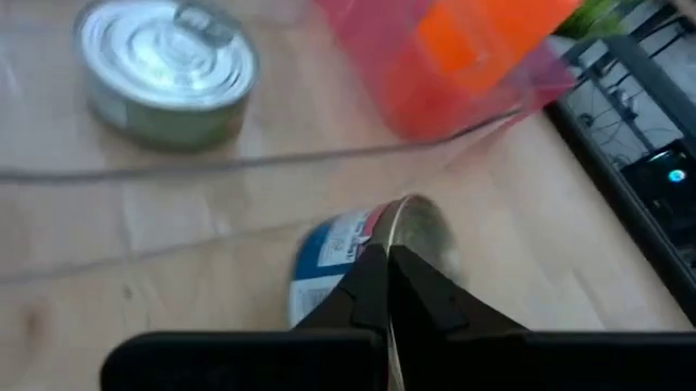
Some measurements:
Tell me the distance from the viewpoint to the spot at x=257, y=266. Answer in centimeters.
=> approximately 17.6 cm
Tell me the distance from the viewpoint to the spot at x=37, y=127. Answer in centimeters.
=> approximately 16.1 cm
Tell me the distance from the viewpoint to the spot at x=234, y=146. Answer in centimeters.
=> approximately 20.2 cm
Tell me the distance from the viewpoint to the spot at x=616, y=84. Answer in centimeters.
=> approximately 247.3 cm
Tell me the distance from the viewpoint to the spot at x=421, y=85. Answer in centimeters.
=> approximately 25.4 cm
